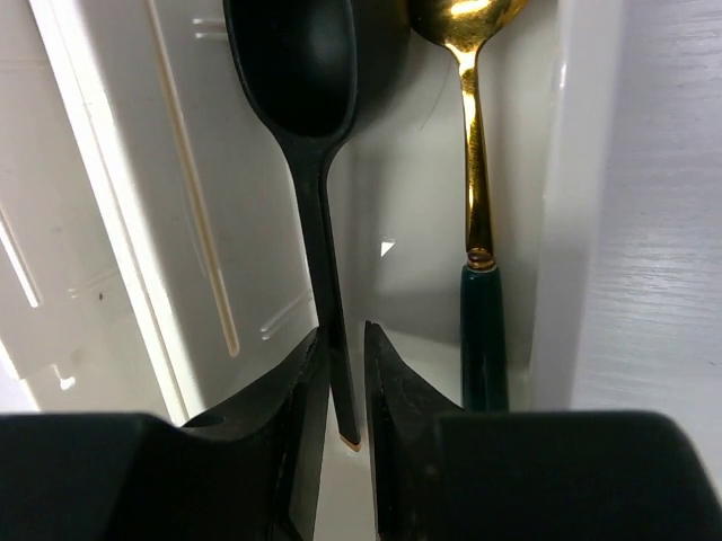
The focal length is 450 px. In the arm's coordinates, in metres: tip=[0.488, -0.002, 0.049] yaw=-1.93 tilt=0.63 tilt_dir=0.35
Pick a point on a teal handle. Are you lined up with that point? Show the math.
Teal handle: at (485, 389)
Where the gripper would land if lowered vertically: (347, 331)
Offset right in the picture ≈ 0.046 m
Offset up in the picture ≈ -0.011 m
Picture right, in the arm's axes = (cos(yaw), sin(yaw)) = (cos(-1.93), sin(-1.93)) = (-0.352, -0.936)
Picture up, in the arm's axes = (-sin(yaw), cos(yaw)) = (0.936, -0.352)
Move = offset right × picture right + offset up × picture up = 0.046 × (-0.352, -0.936) + (-0.011) × (0.936, -0.352) = (-0.026, -0.039) m
New position = tip + move = (0.488, -0.002) + (-0.026, -0.039) = (0.462, -0.041) m
Length of the move = √((-0.026)² + (-0.039)²) = 0.047 m
Lined up (within 0.02 m)? 0.047 ≥ 0.02, so no
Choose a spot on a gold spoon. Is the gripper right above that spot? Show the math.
Gold spoon: at (459, 25)
Where the gripper would land if lowered vertically: (347, 331)
Offset right in the picture ≈ 0.033 m
Offset up in the picture ≈ 0.088 m
Picture right, in the arm's axes = (cos(yaw), sin(yaw)) = (cos(-1.93), sin(-1.93)) = (-0.352, -0.936)
Picture up, in the arm's axes = (-sin(yaw), cos(yaw)) = (0.936, -0.352)
Move = offset right × picture right + offset up × picture up = 0.033 × (-0.352, -0.936) + 0.088 × (0.936, -0.352) = (0.071, -0.062) m
New position = tip + move = (0.488, -0.002) + (0.071, -0.062) = (0.559, -0.064) m
Length of the move = √(0.071² + (-0.062)²) = 0.094 m
Lined up (within 0.02 m)? 0.094 ≥ 0.02, so no
